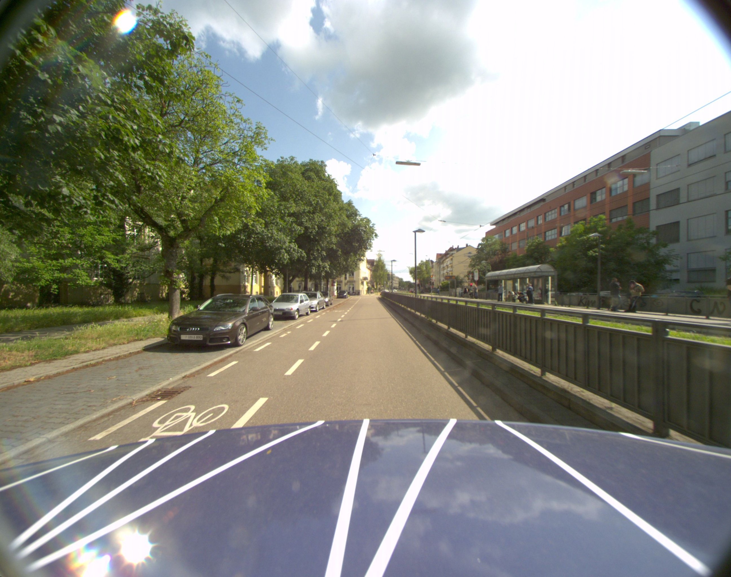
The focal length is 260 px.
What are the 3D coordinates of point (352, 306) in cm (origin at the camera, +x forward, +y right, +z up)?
(2433, -136, -149)

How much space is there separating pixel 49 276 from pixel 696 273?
60427mm

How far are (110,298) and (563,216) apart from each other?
72277 millimetres

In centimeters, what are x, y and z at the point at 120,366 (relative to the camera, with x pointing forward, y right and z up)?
(570, -547, -168)

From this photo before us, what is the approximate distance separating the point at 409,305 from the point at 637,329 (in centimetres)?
965

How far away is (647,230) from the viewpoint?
29.5 meters

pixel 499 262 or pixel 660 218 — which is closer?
pixel 660 218

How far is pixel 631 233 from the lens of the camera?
28.7 m

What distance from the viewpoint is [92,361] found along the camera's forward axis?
591 cm

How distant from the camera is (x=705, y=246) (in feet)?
98.1

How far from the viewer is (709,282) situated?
29.6m

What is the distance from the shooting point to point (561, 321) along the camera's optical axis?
43.0 feet

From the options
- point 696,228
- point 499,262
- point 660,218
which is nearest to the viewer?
point 696,228

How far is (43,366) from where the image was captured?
542 centimetres

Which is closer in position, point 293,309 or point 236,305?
point 236,305

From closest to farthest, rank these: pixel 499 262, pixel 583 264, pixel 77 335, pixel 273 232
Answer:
pixel 77 335, pixel 273 232, pixel 583 264, pixel 499 262

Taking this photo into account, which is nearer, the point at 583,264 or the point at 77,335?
the point at 77,335

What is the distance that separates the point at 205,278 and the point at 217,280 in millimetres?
6618

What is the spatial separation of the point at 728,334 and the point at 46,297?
35903 mm

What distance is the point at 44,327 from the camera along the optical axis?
9229mm

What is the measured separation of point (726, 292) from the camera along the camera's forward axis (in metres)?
8.82

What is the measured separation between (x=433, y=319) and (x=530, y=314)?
1022cm

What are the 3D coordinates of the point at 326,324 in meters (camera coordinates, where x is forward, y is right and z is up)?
(12.63, -1.99, -1.62)
